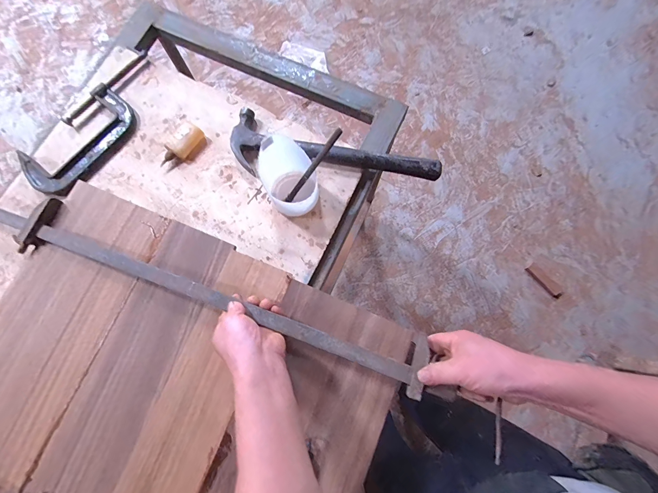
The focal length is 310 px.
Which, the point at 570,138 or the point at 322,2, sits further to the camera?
the point at 322,2

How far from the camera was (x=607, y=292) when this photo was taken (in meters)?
1.235

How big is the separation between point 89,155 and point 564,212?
166.0cm

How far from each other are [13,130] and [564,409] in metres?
2.156

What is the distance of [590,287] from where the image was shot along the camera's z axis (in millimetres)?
1233

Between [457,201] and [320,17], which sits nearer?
[457,201]

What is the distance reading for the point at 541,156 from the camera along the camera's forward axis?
1374 millimetres

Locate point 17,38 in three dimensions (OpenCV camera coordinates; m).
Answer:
(-1.569, -1.050, 1.538)

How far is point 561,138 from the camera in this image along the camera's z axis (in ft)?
4.534

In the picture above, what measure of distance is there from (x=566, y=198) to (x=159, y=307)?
1.587 meters

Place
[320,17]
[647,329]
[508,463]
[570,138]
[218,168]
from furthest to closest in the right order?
[320,17] > [570,138] > [647,329] > [218,168] > [508,463]

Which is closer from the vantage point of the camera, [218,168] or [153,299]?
[153,299]

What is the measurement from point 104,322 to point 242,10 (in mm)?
1726

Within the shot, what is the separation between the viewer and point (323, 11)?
5.072 feet

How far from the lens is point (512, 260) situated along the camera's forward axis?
1273 mm

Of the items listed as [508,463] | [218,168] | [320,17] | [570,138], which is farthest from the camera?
[320,17]

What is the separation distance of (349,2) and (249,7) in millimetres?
519

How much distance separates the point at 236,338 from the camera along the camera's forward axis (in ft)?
1.153

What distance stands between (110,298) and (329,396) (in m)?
0.373

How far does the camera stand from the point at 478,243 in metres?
1.301

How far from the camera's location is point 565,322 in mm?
1218

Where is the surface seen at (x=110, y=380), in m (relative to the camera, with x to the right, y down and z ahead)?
(-0.328, 0.200, 0.457)

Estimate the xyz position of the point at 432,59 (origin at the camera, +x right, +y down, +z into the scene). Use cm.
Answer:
(50.0, -90.4, 147.9)
